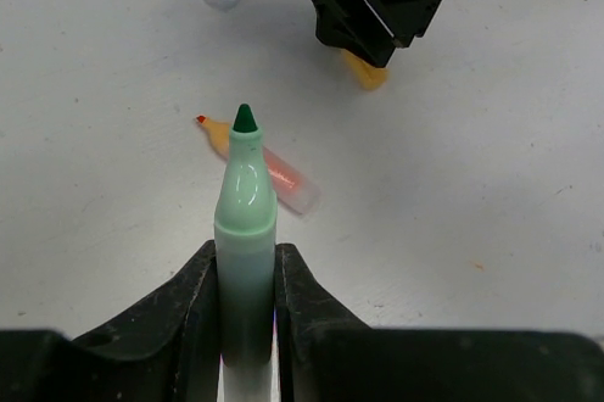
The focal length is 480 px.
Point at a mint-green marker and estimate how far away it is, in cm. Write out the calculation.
Pixel: (246, 210)
Edges: (217, 271), (273, 273)
Apparent size = √((273 − 217)² + (273 − 271)²) = 56 px
Actual size ≈ 1.3 cm
Distance = focal length × actual size ÷ apparent size = 480 × 1.3 ÷ 56 = 11.1 cm
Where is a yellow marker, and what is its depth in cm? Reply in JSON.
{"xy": [370, 78], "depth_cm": 37.6}
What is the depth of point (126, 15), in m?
0.356
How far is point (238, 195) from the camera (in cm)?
10.6
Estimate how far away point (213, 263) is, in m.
0.121
